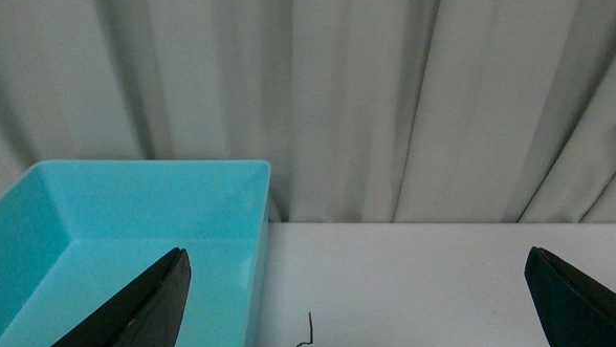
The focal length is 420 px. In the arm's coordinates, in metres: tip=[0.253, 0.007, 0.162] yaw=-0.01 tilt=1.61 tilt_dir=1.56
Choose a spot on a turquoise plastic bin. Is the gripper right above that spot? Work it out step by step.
Turquoise plastic bin: at (257, 252)
Going straight down, the gripper lands: below the image
Offset right in the image ≈ -0.052 m
Offset up in the image ≈ 0.189 m
Image right, in the arm's axes = (cos(yaw), sin(yaw)) = (cos(-0.01), sin(-0.01)) = (1.000, -0.010)
Image up, in the arm's axes = (-sin(yaw), cos(yaw)) = (0.010, 1.000)
Move = offset right × image right + offset up × image up = -0.052 × (1.000, -0.010) + 0.189 × (0.010, 1.000) = (-0.050, 0.190) m
Goal = tip + move = (0.253, 0.007) + (-0.050, 0.190) = (0.203, 0.197) m
Distance to move = √((-0.050)² + 0.190²) = 0.196 m
Lined up (within 0.02 m)? 0.196 ≥ 0.02, so no
